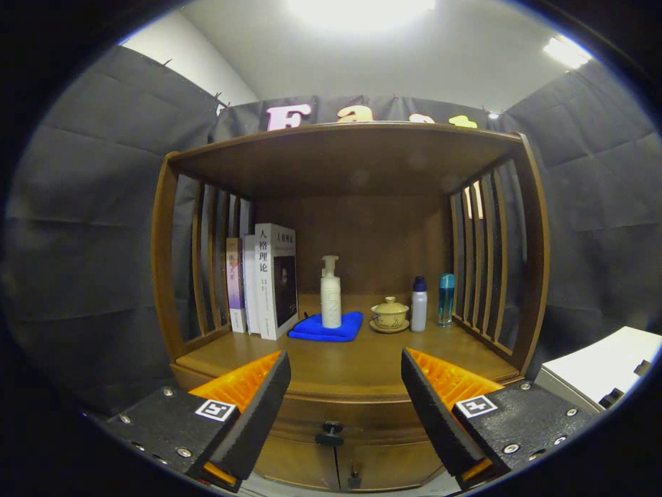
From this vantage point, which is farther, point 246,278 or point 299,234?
point 299,234

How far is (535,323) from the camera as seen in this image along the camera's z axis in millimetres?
194

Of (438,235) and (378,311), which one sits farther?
(438,235)

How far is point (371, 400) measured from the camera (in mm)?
227

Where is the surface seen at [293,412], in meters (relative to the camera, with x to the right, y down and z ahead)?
(-0.054, 0.253, 0.240)

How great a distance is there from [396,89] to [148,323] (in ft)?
8.643

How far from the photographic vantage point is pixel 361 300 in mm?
587

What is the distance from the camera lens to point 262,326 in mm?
438

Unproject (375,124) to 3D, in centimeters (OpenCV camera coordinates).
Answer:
(5.3, -17.8, 25.1)

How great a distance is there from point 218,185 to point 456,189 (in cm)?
54.0

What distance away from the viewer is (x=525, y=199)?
0.756 ft

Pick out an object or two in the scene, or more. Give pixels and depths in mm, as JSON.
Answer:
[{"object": "closed drawer", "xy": [336, 409], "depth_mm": 230}, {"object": "tabletop", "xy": [350, 363], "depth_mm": 336}]

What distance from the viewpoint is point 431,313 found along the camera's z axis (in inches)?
21.93

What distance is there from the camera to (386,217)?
1.907 ft

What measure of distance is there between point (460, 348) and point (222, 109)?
1762 mm

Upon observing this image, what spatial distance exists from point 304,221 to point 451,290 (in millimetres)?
411

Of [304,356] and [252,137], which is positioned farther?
[304,356]

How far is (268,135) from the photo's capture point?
0.270 metres
